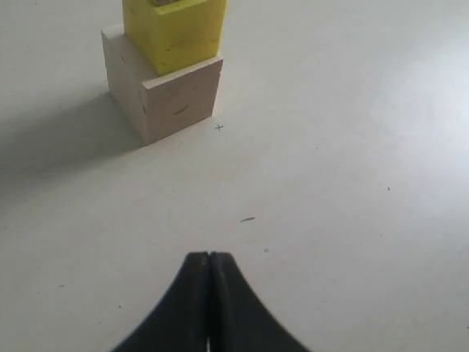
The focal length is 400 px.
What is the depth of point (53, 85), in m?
0.414
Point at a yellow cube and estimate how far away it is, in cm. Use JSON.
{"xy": [176, 36], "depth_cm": 30.2}
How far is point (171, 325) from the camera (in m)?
0.077
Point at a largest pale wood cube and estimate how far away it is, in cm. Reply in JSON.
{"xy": [164, 104], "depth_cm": 35.1}
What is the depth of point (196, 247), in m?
0.340
